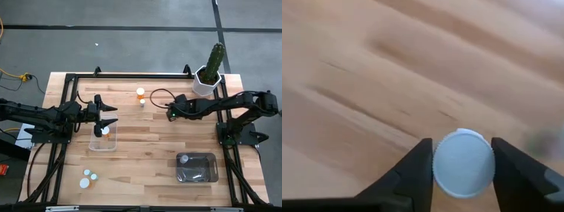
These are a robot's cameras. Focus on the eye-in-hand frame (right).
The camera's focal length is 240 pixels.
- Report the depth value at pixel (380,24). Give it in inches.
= 8.1
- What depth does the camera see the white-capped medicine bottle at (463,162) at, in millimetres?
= 91
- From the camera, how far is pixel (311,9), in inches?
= 8.2
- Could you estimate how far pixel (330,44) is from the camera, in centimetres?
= 20.2
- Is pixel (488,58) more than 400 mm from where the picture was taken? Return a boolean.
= false
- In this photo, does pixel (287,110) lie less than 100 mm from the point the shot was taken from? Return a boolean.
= false
